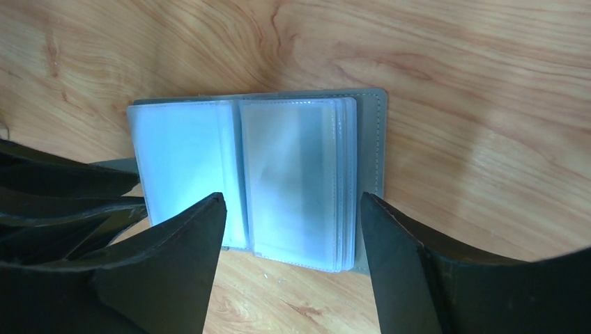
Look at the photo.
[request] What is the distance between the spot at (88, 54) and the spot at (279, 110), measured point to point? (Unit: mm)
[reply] The distance separating the spot at (88, 54) and the spot at (279, 110) is roughly 176 mm.
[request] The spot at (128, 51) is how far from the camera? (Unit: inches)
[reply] The distance between the lens and the spot at (128, 51) is 8.2 in.
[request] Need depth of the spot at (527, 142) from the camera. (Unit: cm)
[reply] The distance between the lens and the spot at (527, 142) is 13.0 cm.
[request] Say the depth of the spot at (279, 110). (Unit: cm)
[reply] The distance between the lens and the spot at (279, 110) is 15.3 cm.
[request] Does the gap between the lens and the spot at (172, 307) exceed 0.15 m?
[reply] no
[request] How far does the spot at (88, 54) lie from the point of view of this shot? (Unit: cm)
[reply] The camera is separated from the spot at (88, 54) by 22.6 cm.
